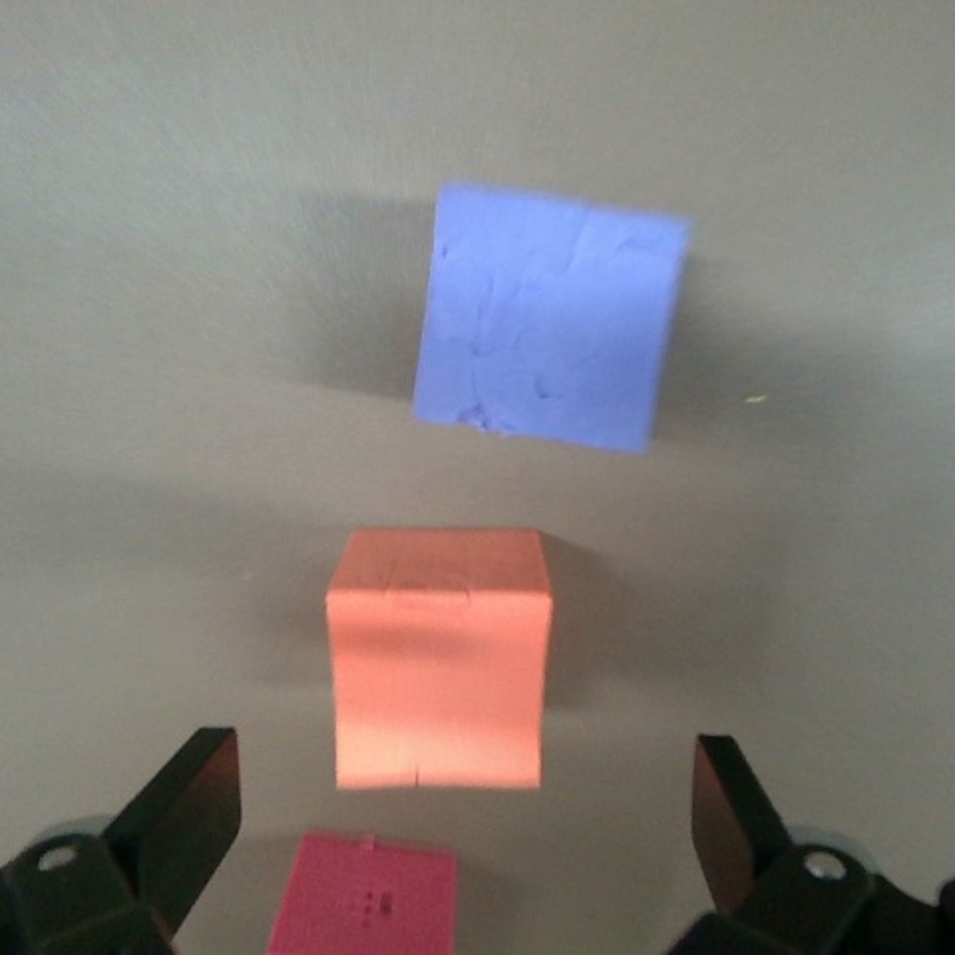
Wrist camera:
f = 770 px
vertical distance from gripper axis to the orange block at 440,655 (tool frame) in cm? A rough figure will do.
Up 1 centimeter.

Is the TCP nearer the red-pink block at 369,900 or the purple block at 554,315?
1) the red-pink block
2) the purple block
2

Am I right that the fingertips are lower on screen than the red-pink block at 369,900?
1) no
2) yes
1

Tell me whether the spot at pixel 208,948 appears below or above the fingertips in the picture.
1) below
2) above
1

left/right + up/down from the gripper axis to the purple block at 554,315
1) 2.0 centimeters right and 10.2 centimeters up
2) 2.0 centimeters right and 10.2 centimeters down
1

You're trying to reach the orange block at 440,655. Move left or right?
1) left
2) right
1

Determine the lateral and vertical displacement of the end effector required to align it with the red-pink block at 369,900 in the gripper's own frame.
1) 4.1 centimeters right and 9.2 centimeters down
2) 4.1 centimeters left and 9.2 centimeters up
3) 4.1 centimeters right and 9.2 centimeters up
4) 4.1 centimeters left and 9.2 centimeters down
4

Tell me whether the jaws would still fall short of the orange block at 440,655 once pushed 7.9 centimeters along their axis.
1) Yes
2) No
2

